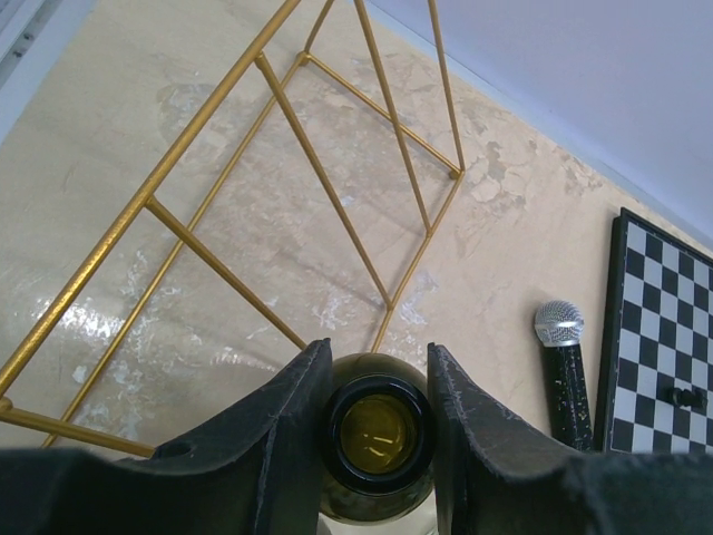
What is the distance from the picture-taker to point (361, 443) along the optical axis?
0.11 meters

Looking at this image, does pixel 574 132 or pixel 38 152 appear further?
pixel 574 132

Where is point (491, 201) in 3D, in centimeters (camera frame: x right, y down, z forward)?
(15.3, -7.5, 52.8)

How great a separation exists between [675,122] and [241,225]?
20.46 inches

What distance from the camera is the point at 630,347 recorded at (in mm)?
546

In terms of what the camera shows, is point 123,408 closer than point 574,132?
Yes

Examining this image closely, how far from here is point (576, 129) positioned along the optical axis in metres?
0.61

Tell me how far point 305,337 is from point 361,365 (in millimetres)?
295

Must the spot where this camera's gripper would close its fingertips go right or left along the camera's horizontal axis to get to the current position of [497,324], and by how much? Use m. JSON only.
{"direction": "right", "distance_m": 0.144}

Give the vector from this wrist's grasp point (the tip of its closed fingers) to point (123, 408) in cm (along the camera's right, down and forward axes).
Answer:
(-17.3, 7.5, 20.9)

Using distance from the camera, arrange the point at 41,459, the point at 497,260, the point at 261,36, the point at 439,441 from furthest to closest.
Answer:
the point at 497,260
the point at 261,36
the point at 439,441
the point at 41,459

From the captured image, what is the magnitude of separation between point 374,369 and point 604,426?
49.7 cm

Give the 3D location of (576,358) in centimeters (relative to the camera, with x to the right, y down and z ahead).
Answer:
(23.2, 9.6, 48.2)

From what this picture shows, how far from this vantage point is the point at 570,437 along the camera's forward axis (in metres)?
0.47

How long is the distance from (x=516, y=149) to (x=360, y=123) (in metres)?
0.20

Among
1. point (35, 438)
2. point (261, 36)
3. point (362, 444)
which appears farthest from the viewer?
point (35, 438)

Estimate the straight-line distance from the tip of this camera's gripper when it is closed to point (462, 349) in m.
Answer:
0.35

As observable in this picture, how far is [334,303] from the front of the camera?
1.422ft

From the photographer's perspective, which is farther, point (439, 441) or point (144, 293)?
point (144, 293)

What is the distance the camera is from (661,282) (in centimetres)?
59.2

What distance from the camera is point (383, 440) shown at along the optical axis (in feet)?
0.37

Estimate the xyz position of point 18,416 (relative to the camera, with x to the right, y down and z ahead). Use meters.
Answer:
(-0.112, 0.050, 0.170)

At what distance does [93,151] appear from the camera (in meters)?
0.38

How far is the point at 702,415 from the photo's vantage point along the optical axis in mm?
578

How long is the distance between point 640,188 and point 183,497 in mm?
751

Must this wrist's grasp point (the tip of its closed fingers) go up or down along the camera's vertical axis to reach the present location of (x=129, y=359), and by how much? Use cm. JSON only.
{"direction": "down", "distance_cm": 4.2}

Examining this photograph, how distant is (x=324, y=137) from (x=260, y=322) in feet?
0.60
